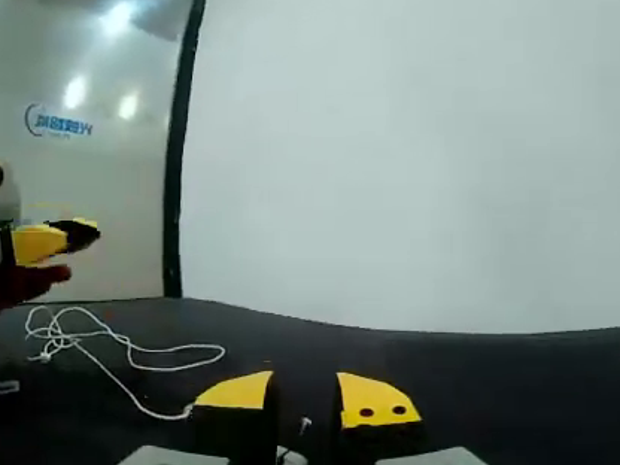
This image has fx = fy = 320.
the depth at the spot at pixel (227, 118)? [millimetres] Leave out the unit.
898
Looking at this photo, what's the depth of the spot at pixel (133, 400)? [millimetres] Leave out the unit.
243
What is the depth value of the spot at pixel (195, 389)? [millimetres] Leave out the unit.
292
